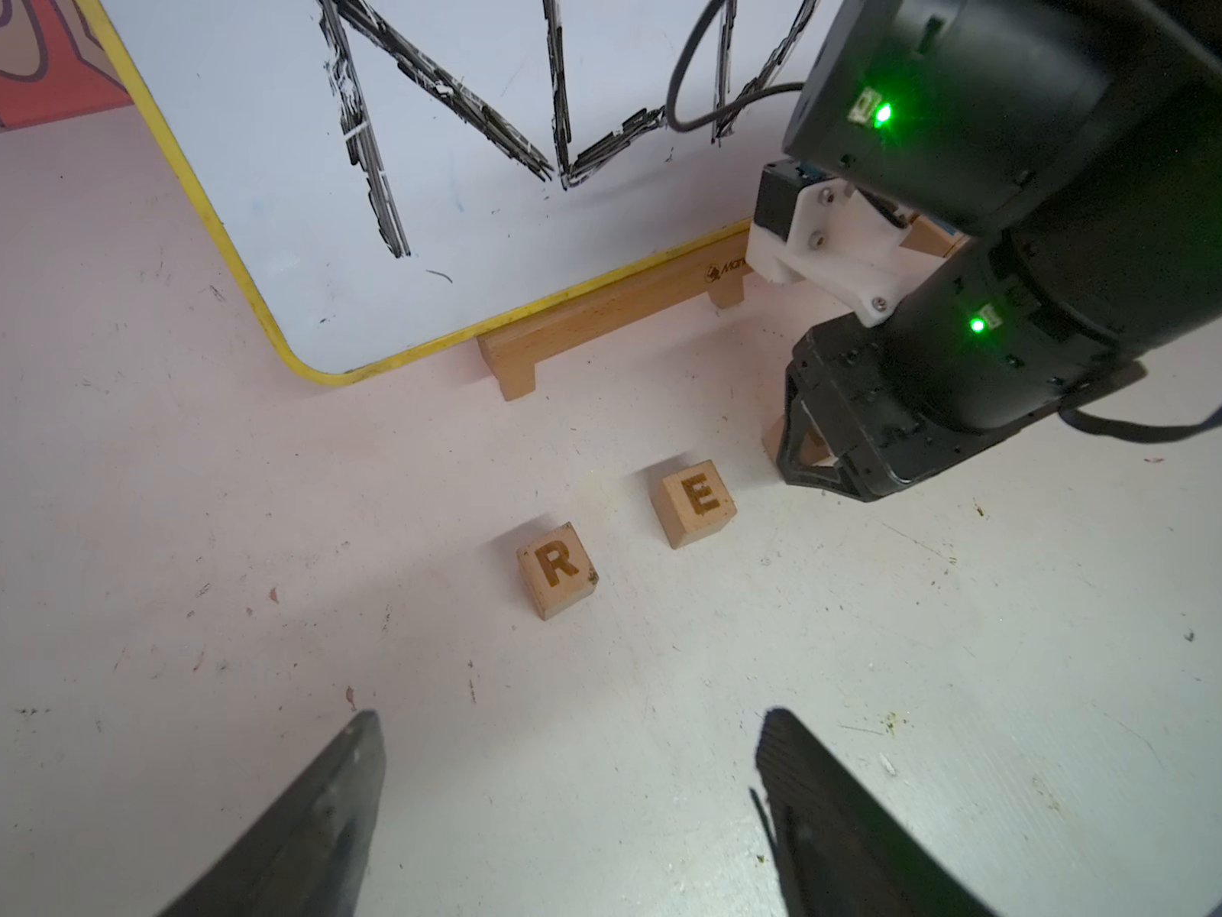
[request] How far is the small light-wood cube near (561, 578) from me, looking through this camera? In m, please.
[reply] Somewhere near 0.236 m.
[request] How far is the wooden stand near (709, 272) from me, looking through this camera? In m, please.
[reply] Somewhere near 0.286 m.
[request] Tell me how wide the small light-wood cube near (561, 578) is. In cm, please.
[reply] I'd say 3.0 cm.
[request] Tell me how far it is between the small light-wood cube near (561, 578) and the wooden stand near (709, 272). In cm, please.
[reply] About 17.6 cm, straight-line.
